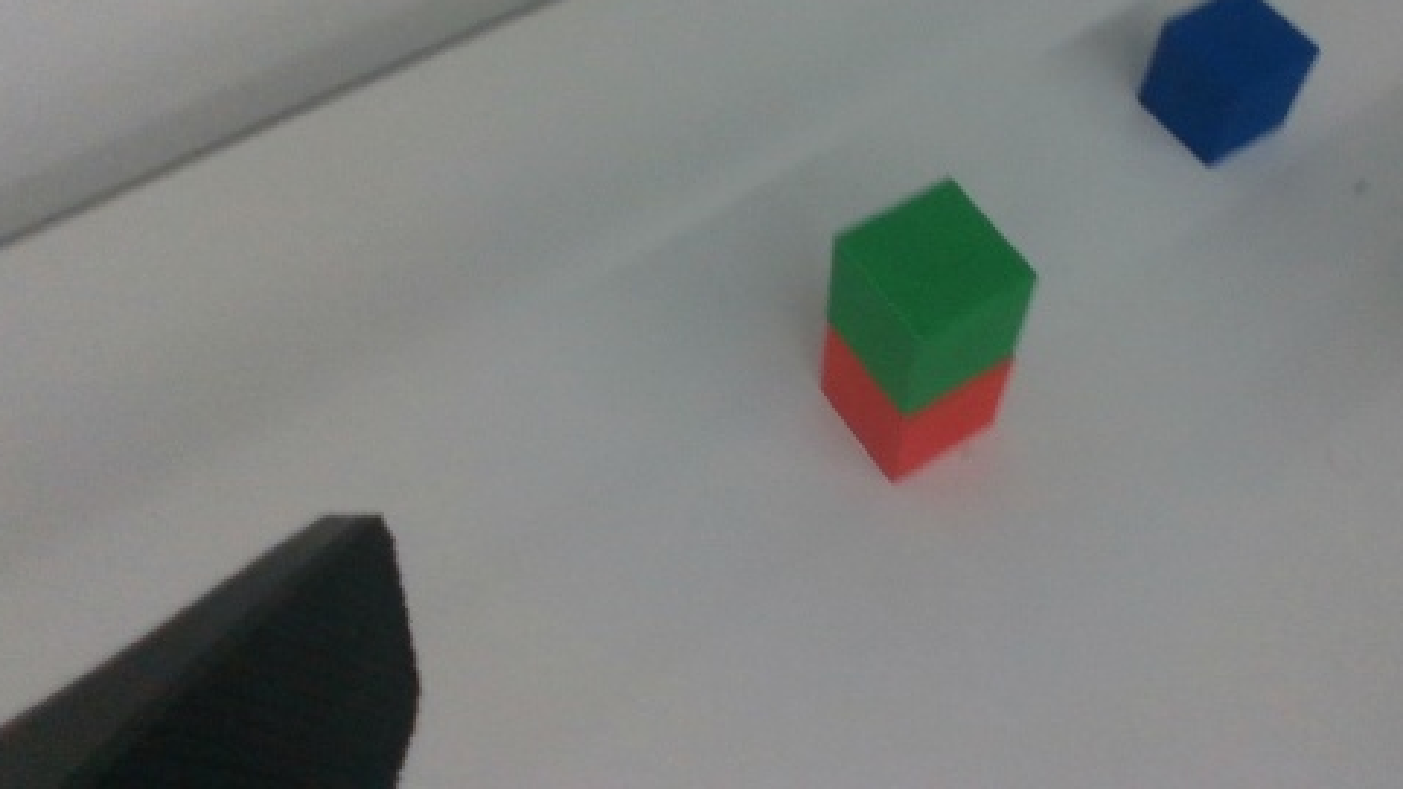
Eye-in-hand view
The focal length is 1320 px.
Q: On screen, must the blue cube at (1229, 65) move down or up to reach the green cube at (932, 278)?
A: down
Q: which direction does the green cube at (932, 278) need to be dragged to reach the blue cube at (1229, 65), right or left?
A: right
Q: Would the gripper, opening to 0.1 m, be wide enough for the blue cube at (1229, 65)? Reply YES or NO.
A: YES
Q: Would the green cube at (932, 278) be too wide for fingers opened to 0.1 m? Reply YES or NO.
A: NO
